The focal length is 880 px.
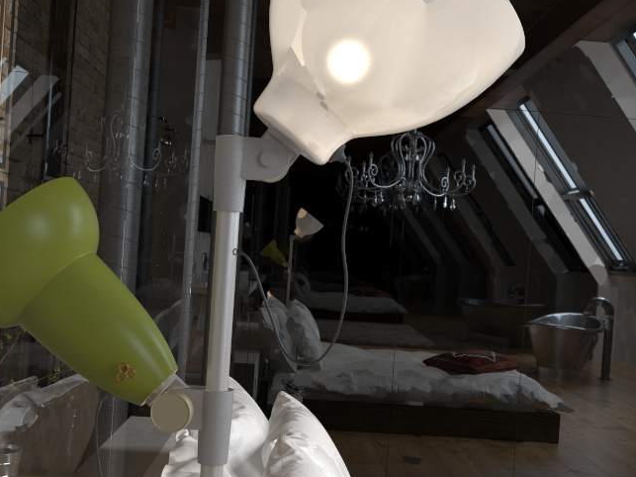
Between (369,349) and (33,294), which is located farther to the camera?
(369,349)

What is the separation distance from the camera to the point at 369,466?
176 inches

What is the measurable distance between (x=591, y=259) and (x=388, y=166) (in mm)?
1161

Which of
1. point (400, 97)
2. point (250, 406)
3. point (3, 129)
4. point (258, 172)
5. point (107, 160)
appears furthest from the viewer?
point (250, 406)

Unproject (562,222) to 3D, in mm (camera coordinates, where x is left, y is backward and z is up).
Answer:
(-1261, -4498, 84)

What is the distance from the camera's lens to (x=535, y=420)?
4.49m

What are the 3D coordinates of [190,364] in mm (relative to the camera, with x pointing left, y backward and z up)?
(646, -4451, -640)

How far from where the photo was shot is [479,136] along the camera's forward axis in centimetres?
449

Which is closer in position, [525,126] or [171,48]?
[171,48]

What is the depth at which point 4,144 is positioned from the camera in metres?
1.26

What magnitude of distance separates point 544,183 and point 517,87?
51cm

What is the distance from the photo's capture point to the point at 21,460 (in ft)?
4.69

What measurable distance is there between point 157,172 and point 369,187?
2.02 metres

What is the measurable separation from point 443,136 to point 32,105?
3.31m

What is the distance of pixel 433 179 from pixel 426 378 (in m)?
1.02

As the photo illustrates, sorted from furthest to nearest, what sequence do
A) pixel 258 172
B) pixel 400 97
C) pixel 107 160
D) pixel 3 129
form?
pixel 107 160 → pixel 3 129 → pixel 258 172 → pixel 400 97

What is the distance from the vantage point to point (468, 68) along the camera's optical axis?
0.82m

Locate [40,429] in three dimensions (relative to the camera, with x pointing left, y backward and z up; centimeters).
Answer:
(48, -153, -33)

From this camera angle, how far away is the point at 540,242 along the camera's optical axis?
4.50 m

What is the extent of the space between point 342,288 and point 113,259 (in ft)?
8.23

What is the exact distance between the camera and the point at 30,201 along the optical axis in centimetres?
83

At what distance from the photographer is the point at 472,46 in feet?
2.63

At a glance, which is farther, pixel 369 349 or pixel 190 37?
pixel 369 349
